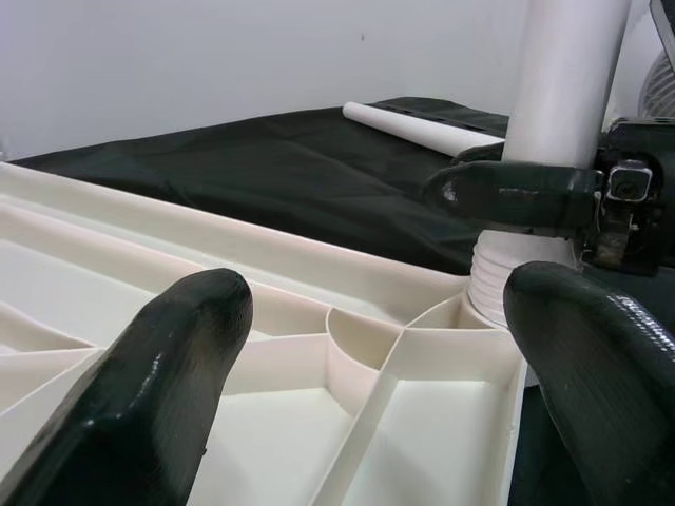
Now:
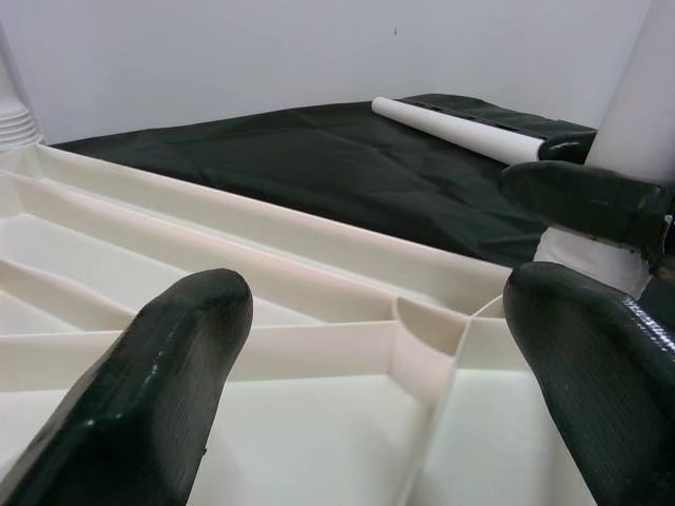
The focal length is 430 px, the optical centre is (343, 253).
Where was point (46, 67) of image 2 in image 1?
[3, 83]
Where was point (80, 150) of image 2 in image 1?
[42, 166]
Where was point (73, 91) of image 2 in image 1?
[32, 106]
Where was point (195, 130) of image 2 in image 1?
[162, 141]
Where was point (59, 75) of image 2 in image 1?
[17, 90]
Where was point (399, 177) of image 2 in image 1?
[365, 183]
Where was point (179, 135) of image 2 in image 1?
[146, 147]
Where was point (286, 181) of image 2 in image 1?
[252, 191]
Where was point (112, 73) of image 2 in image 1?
[73, 87]
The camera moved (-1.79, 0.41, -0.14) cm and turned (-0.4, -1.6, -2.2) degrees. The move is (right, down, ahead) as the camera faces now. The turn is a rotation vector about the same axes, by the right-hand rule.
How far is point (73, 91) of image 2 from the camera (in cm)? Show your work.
Match in image 1: (32, 106)
Lens distortion: small
Corrected for the turn = (32, 106) rotated by (0.4, 1.6, 2.2) degrees = (55, 94)
Shift in x = 55 - 73 = -18 px
Pixels from centre = 55 - 343 = -288 px
Depth = (focal length * move right - pixels from centre * move ahead) / shift = (430 * (-1.79) - (-288) * (-0.14)) / (-18) = (-769.7 - 40.32) / (-18) = -810.02 / (-18) = 45.0 cm
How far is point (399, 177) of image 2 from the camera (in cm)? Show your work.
Match in image 1: (365, 183)
Lens distortion: small
Corrected for the turn = (365, 183) rotated by (0.4, 1.6, 2.2) degrees = (380, 181)
Shift in x = 380 - 399 = -19 px
Pixels from centre = 380 - 343 = 37 px
Depth = (focal length * move right - pixels from centre * move ahead) / shift = (430 * (-1.79) - 37 * (-0.14)) / (-19) = (-769.7 - (-5.18)) / (-19) = -764.52 / (-19) = 40.2 cm
